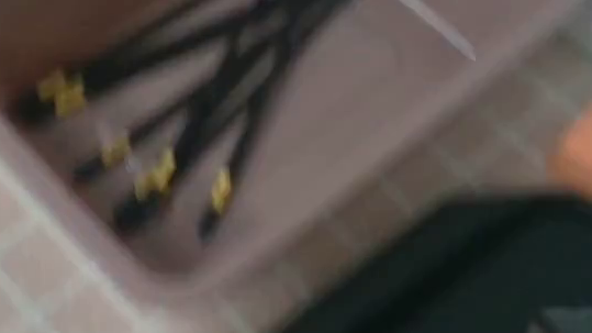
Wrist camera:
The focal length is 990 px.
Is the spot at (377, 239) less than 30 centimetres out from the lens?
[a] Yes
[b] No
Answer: b
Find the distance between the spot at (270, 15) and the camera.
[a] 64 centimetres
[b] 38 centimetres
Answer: a
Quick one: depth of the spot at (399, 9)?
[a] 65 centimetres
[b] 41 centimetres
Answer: a
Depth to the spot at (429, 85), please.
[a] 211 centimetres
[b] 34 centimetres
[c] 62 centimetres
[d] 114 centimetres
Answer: c
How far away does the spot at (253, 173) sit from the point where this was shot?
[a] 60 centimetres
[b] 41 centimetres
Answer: a
